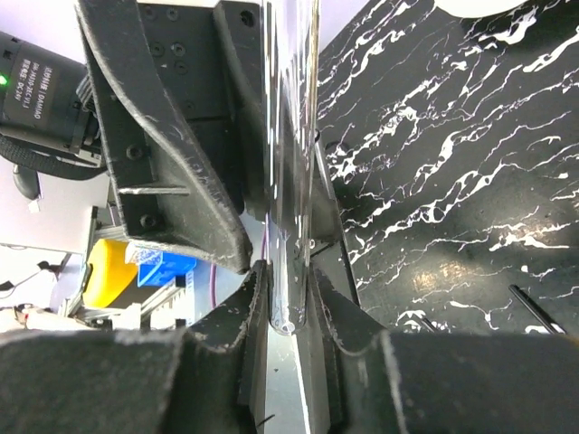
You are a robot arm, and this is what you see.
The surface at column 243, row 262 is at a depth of 107 millimetres.
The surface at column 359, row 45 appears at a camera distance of 562 millimetres.
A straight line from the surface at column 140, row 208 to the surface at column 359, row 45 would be 522 millimetres long.
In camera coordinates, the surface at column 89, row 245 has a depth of 2134 millimetres.
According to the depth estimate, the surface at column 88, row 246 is 2128 millimetres from the camera.
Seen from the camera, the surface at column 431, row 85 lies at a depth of 445 millimetres.
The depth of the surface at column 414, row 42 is 478 millimetres.
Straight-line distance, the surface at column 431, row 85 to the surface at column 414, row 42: 80 millimetres.
